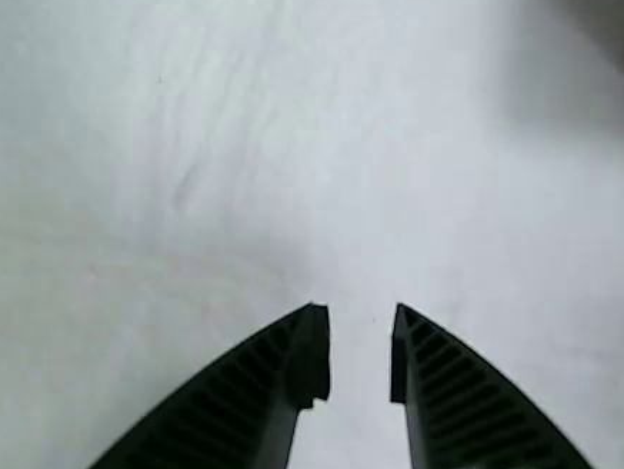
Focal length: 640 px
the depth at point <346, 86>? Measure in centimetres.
17.0 centimetres
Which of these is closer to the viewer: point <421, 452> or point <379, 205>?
Point <421, 452>
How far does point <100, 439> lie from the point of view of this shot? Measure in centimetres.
15.7 centimetres
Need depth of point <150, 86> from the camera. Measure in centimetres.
17.4 centimetres
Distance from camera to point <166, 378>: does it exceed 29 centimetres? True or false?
False
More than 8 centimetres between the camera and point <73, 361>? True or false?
True
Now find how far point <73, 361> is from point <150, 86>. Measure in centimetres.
7.2 centimetres
